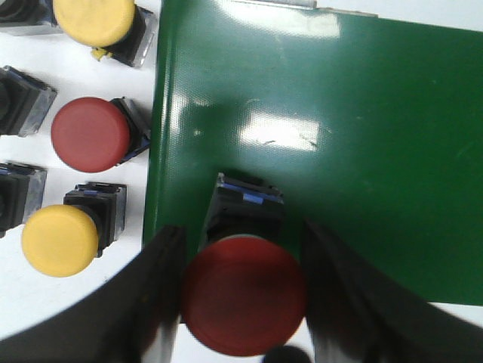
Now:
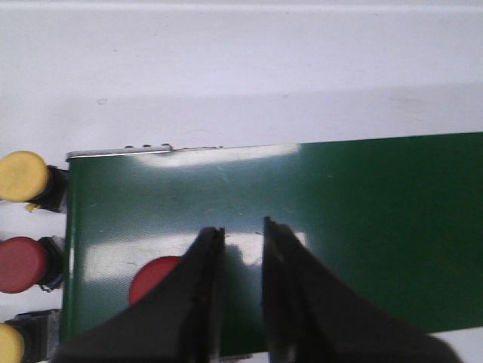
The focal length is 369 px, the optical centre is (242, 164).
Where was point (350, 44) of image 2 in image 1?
out of view
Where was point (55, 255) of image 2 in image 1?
[132, 125]
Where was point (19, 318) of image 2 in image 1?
[83, 194]
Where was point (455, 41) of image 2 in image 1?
out of view
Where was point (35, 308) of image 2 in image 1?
[94, 179]
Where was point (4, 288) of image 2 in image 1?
[76, 164]
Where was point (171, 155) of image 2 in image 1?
[316, 15]
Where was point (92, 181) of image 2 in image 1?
[198, 36]
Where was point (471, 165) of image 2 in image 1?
out of view
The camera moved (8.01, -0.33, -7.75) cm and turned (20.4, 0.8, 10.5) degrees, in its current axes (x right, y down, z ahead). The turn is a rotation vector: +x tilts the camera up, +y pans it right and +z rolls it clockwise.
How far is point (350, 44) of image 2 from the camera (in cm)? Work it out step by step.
Match in image 1: out of view, so can't triangulate
Estimated depth ≈ 38.9 cm
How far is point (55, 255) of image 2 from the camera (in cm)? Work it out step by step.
Match in image 1: (132, 125)
Lens distortion: small
Corrected for the turn = (132, 125) rotated by (-20.4, -0.8, -10.5) degrees = (129, 280)
Shift in x = 129 − 55 = 74 px
Pixels from centre = 129 − 242 = -113 px
Depth = (focal length × move right − pixels from centre × move ahead) ÷ shift = (369 × 8.01 − (-113) × (-7.75)) ÷ 74 = (2955.69 − 875.75) ÷ 74 = 2079.94 ÷ 74 = 28.1 cm
